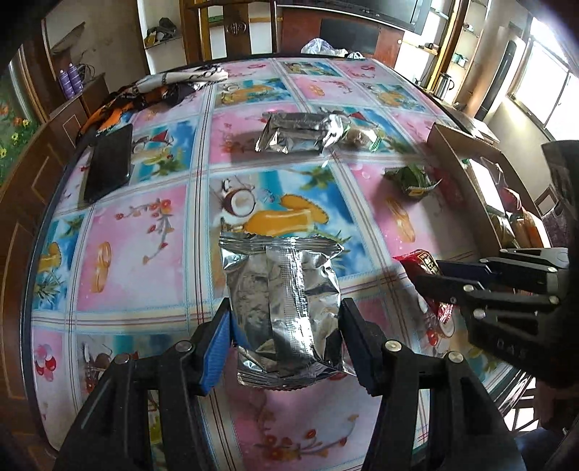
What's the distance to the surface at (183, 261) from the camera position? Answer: 6.7 in
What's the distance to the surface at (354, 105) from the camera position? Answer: 12.4 in
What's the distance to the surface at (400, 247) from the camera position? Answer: 7.4 in
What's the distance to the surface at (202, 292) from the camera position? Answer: 6.2 in
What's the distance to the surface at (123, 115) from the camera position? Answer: 11.6 in
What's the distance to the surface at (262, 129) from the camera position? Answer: 10.2 in
